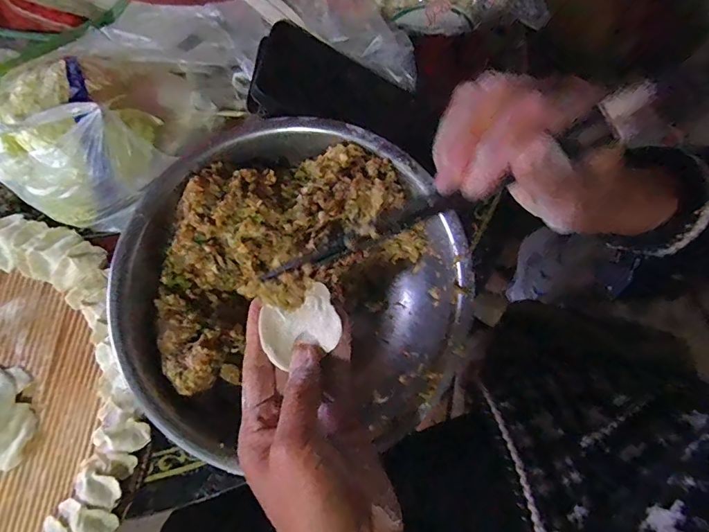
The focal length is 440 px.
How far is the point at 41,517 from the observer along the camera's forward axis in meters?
0.36

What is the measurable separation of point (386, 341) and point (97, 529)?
0.27 meters

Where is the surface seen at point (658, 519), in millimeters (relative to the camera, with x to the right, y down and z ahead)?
(155, 130, 227)

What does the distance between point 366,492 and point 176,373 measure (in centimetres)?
16.7

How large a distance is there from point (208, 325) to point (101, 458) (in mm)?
141

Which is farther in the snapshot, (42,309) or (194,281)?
(42,309)

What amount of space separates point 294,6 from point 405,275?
0.26m

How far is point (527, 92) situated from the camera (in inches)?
7.96

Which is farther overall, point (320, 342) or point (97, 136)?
point (97, 136)

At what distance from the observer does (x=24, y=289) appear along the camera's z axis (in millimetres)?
411

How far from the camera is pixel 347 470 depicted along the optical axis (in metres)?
0.24

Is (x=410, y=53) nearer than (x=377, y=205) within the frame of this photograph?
No

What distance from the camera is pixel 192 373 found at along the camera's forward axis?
322 millimetres

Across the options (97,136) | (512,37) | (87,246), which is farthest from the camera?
(512,37)

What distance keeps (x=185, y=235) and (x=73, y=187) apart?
89mm

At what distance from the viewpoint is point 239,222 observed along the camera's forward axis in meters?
0.36

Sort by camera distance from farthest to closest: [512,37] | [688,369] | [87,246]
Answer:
[688,369] → [512,37] → [87,246]

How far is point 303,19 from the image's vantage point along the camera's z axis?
39.1 centimetres

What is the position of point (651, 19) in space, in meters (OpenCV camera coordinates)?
(0.662, -0.549, 0.987)

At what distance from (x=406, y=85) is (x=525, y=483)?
37.9 cm

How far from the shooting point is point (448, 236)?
1.122 feet

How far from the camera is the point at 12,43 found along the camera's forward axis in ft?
1.64

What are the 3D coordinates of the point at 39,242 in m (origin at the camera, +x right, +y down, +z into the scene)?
(-0.278, -0.020, 0.391)
